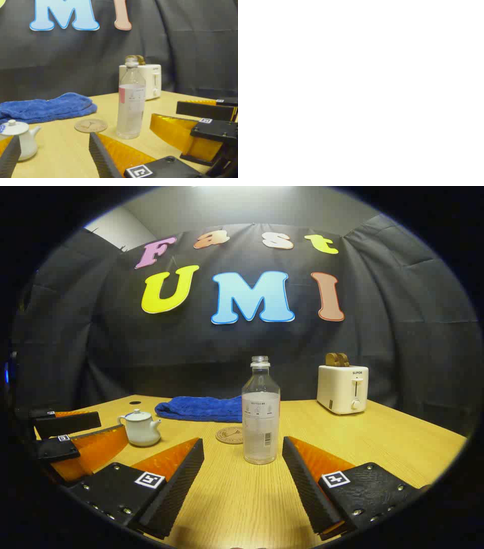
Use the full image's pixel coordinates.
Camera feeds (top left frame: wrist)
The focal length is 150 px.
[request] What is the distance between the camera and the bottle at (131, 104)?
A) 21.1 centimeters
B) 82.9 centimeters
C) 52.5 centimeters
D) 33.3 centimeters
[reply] D
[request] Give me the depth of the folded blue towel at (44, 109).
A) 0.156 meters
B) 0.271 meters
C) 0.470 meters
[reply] C
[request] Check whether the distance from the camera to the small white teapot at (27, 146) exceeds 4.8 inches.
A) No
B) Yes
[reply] B
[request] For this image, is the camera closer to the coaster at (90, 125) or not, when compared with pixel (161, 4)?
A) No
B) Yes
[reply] B
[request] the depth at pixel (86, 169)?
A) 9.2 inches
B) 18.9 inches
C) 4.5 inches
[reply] A
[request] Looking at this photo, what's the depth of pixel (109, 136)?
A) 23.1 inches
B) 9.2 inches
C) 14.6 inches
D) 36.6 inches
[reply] C
